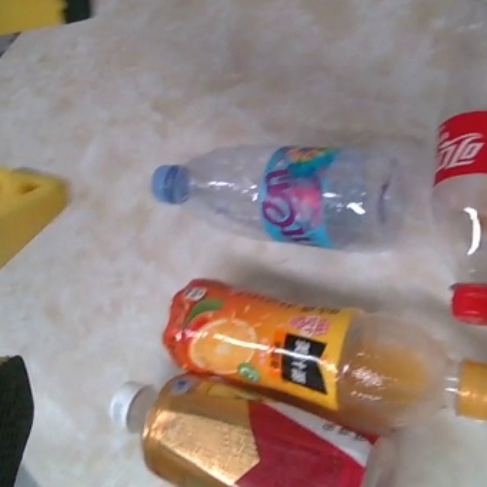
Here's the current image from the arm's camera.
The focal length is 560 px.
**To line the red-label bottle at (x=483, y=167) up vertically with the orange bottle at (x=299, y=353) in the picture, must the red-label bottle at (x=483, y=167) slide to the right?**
No

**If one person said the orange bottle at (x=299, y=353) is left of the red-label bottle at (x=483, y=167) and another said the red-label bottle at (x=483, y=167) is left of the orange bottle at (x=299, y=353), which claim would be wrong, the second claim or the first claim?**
The second claim

